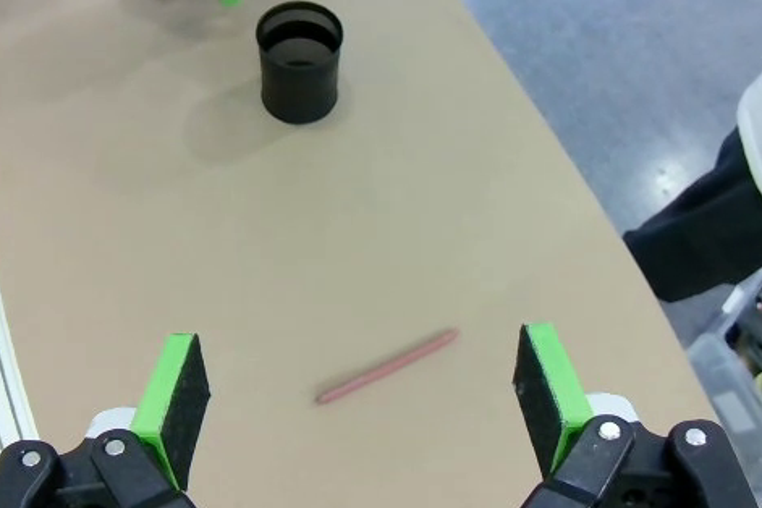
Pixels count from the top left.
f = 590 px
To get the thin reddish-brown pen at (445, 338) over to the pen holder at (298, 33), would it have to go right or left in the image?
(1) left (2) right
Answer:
(1)
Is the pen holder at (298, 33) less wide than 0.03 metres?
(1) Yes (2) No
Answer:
(2)
